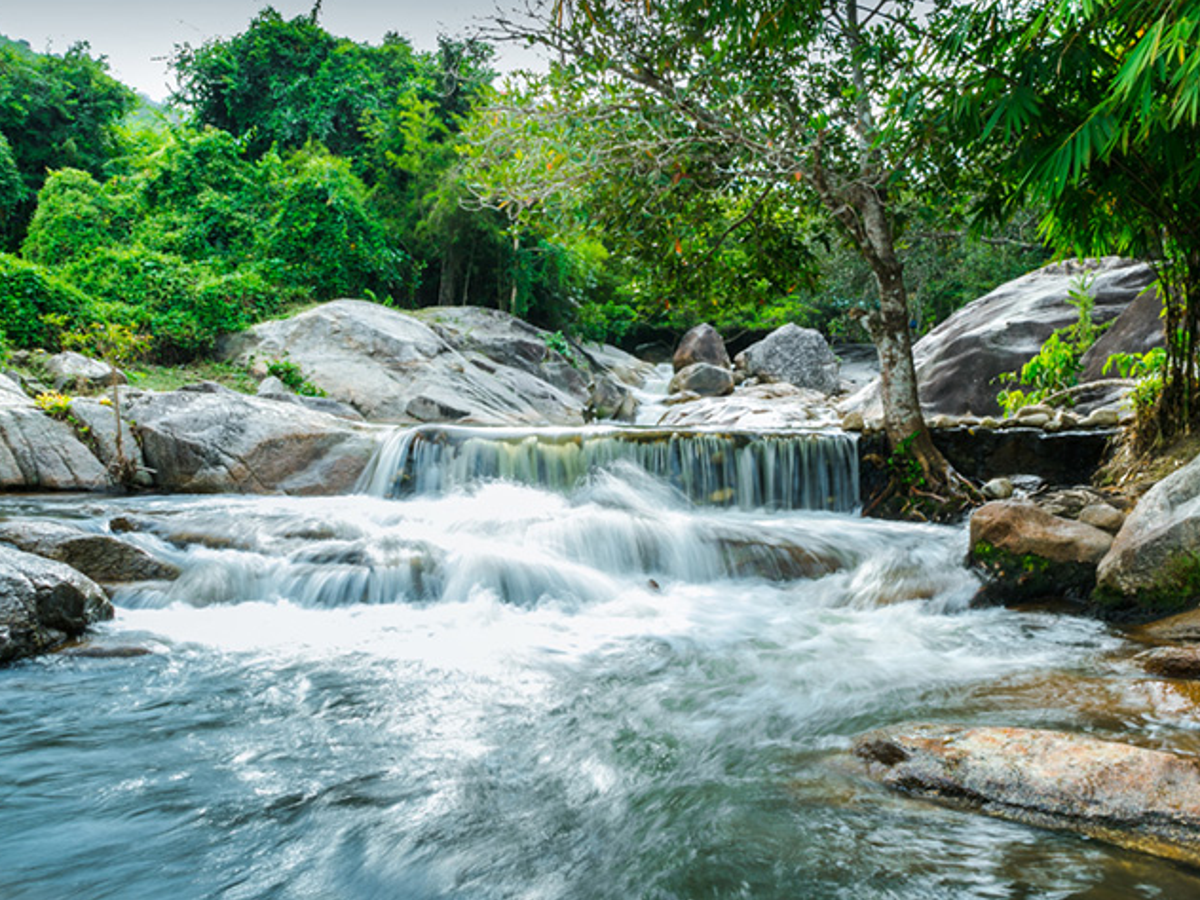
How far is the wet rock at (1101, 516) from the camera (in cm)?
535.5
